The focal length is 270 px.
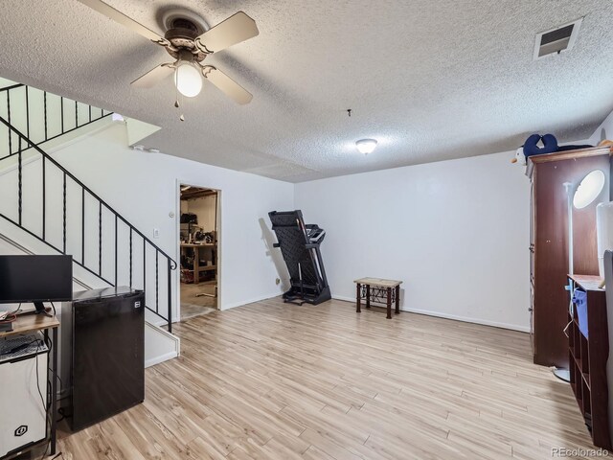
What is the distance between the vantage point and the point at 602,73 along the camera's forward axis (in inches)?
74.0

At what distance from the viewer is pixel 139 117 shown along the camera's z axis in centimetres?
268

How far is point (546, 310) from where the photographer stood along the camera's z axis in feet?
8.66

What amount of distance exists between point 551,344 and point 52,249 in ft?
15.0

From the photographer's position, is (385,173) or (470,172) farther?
(385,173)

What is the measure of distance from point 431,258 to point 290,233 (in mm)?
2398

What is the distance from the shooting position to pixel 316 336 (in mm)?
3463

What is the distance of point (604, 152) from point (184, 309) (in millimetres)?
5638

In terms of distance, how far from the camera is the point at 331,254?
216 inches

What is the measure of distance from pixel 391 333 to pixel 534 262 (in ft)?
5.90

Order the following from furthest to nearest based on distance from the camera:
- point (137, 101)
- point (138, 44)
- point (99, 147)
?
point (99, 147) > point (137, 101) > point (138, 44)

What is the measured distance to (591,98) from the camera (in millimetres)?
2252

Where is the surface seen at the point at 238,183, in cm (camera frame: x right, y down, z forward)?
(-125, -86, 496)

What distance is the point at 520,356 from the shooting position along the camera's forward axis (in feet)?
9.42

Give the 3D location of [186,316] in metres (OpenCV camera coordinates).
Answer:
(-1.89, 1.36, 4.23)

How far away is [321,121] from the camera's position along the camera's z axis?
272cm

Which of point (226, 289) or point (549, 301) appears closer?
point (549, 301)

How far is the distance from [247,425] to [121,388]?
1.01m

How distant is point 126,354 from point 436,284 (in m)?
4.10

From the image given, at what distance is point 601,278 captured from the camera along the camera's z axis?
197cm

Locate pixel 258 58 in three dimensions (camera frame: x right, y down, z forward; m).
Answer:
(-0.31, -1.11, 1.75)

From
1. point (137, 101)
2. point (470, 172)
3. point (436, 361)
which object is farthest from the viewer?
point (470, 172)

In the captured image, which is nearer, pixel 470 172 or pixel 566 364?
pixel 566 364
